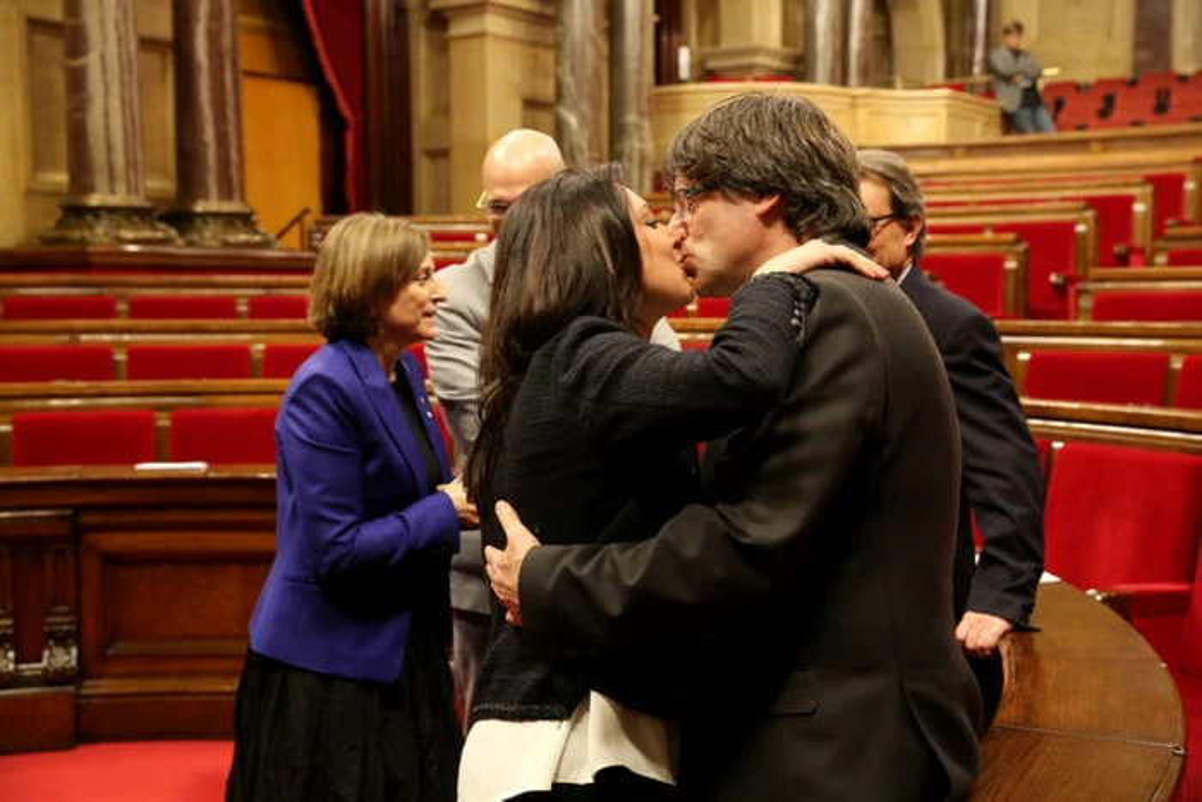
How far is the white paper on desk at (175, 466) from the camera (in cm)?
301.2
